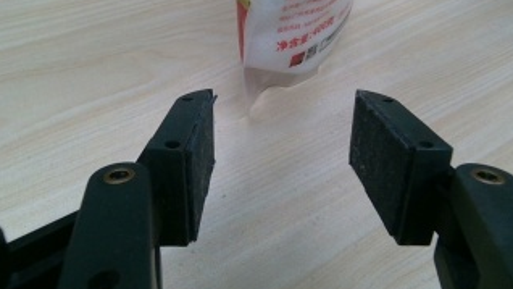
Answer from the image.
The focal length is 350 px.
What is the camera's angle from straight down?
~33°.
